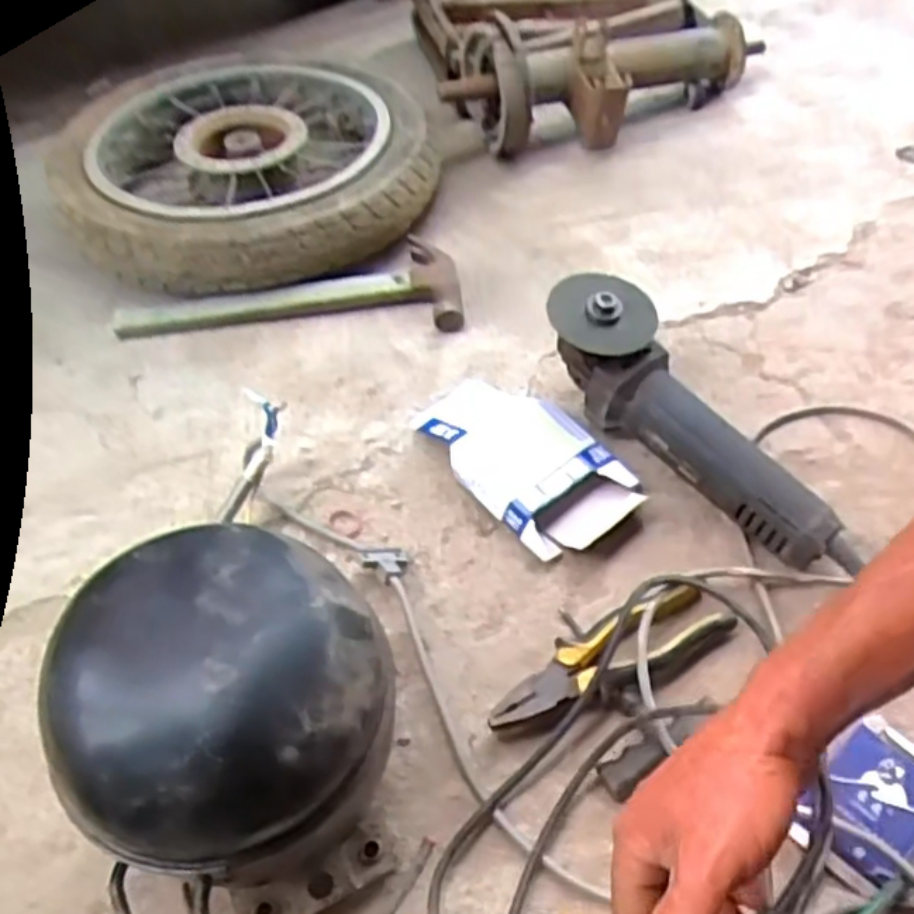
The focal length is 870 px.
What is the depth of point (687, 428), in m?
0.651
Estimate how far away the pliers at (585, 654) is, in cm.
62.3
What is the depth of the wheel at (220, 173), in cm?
92.4
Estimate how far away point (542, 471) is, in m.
0.709
